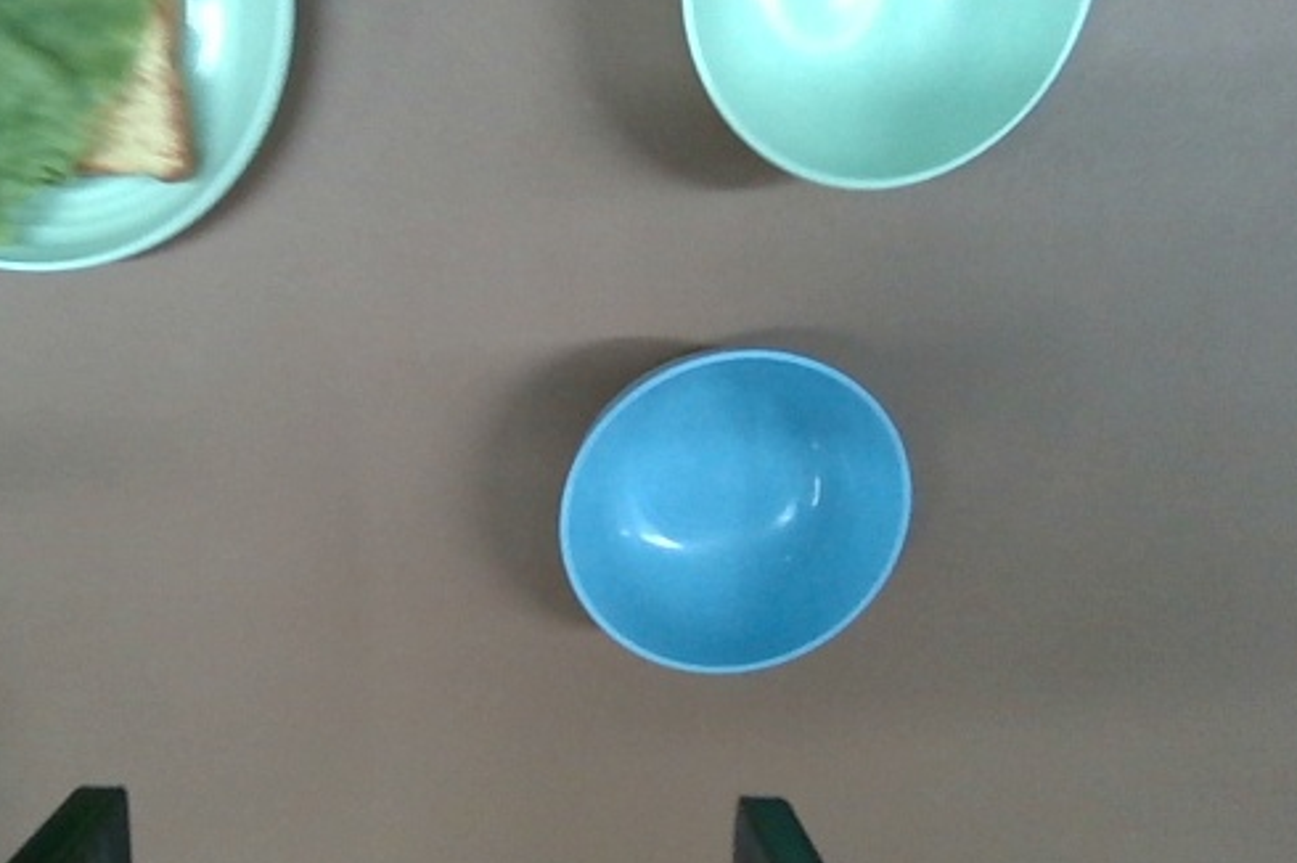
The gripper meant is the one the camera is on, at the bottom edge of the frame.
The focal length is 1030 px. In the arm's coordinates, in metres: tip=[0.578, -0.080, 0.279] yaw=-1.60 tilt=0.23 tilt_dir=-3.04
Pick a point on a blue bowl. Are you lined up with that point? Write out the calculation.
Blue bowl: pixel (739, 491)
Spot straight below the gripper: (451, 407)
Offset right in the picture: about 0.121 m
Offset up in the picture: about -0.036 m
Picture right, in the arm's axes = (cos(yaw), sin(yaw)) = (cos(-1.60), sin(-1.60)) = (-0.029, -1.000)
Picture up, in the arm's axes = (-sin(yaw), cos(yaw)) = (1.000, -0.029)
Move = offset right * picture right + offset up * picture up = 0.121 * (-0.029, -1.000) + (-0.036) * (1.000, -0.029) = (-0.040, -0.120) m
New position = tip + move = (0.578, -0.080) + (-0.040, -0.120) = (0.538, -0.200) m
Length of the move = sqrt((-0.040)^2 + (-0.120)^2) = 0.126 m
Lined up (within 0.02 m)? 0.126 >= 0.02, so no
